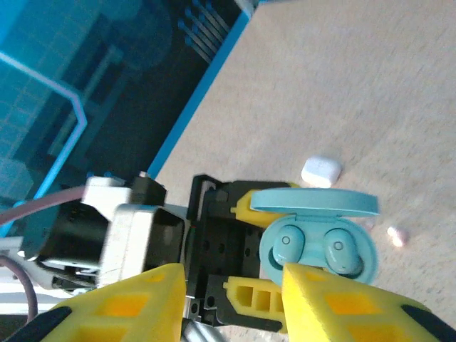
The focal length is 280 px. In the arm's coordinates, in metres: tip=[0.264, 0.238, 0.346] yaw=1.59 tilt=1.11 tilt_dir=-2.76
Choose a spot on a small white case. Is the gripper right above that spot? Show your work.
Small white case: at (320, 171)
Where the gripper would land: (401, 318)
Error right in the image ≈ -0.052 m
Error up in the image ≈ 0.209 m
Image right, in the arm's axes = (cos(yaw), sin(yaw)) = (cos(1.59), sin(1.59)) = (-0.019, 1.000)
Image up, in the arm's axes = (-sin(yaw), cos(yaw)) = (-1.000, -0.019)
Move = error right × image right + error up × image up = -0.052 × (-0.019, 1.000) + 0.209 × (-1.000, -0.019) = (-0.208, -0.056) m
New position = tip + move = (0.264, 0.238) + (-0.208, -0.056) = (0.056, 0.182) m
Distance to move = √((-0.208)² + (-0.056)²) = 0.215 m
Lined up (within 0.02 m)? 0.215 ≥ 0.02, so no
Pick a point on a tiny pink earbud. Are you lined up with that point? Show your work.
Tiny pink earbud: at (397, 235)
Where the gripper would land: (401, 318)
Error right in the image ≈ 0.024 m
Error up in the image ≈ 0.092 m
Image right, in the arm's axes = (cos(yaw), sin(yaw)) = (cos(1.59), sin(1.59)) = (-0.019, 1.000)
Image up, in the arm's axes = (-sin(yaw), cos(yaw)) = (-1.000, -0.019)
Move = error right × image right + error up × image up = 0.024 × (-0.019, 1.000) + 0.092 × (-1.000, -0.019) = (-0.092, 0.022) m
New position = tip + move = (0.264, 0.238) + (-0.092, 0.022) = (0.172, 0.260) m
Distance to move = √((-0.092)² + 0.022²) = 0.095 m
Lined up (within 0.02 m)? 0.095 ≥ 0.02, so no
